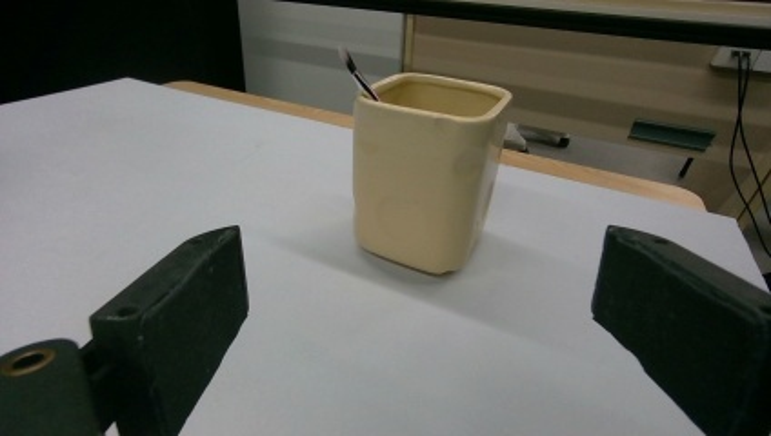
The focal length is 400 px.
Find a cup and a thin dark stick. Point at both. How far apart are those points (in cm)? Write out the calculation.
Cup: at (428, 171), depth ≈ 21.6 cm
Thin dark stick: at (357, 75), depth ≈ 22.0 cm
Offset in the image plane ≈ 6.7 cm
Depth offset = 22.0 - 21.6 = 0.4 cm
Straight-line distance = √(offset in the image plane² + depth offset²) = √(6.7² + 0.4²) = 6.7 cm
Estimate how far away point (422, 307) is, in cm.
23.6
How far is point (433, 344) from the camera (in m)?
0.214
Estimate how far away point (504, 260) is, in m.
0.278
